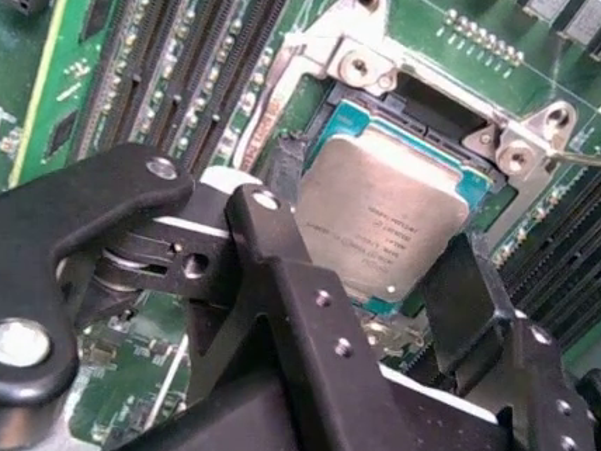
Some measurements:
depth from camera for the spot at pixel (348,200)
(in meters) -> 0.143
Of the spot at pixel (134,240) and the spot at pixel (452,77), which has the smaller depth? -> spot at pixel (134,240)
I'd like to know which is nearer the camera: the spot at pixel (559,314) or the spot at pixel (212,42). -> spot at pixel (212,42)
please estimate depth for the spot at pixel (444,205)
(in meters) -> 0.143
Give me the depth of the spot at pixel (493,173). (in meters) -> 0.141
